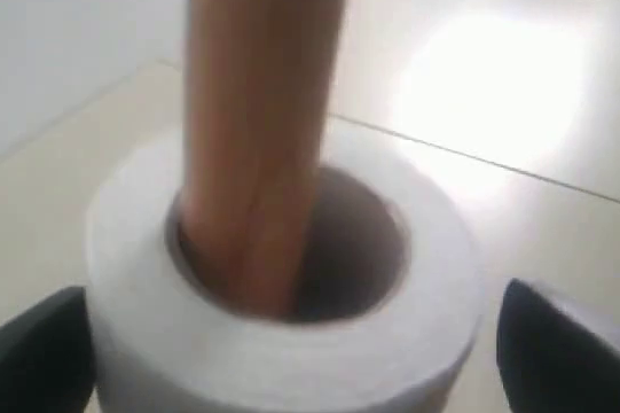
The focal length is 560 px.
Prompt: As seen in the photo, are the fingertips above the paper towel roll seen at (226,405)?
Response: yes

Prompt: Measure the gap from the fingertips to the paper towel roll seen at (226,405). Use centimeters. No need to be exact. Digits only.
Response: 4

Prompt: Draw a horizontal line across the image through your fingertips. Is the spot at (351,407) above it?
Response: no

